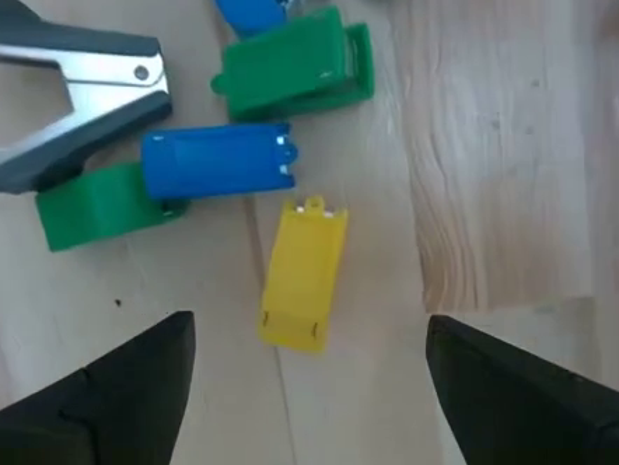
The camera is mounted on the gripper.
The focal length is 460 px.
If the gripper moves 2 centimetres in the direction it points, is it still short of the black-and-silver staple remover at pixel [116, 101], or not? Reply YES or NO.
YES
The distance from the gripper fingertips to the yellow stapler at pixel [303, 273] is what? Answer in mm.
15 millimetres
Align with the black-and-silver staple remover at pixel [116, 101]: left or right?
left
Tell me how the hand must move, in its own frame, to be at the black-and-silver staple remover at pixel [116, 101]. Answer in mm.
52 millimetres left, then 51 millimetres up, then 33 millimetres forward
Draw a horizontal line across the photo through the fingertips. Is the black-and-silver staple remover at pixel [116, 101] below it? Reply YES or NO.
NO
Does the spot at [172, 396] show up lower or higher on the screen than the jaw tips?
lower
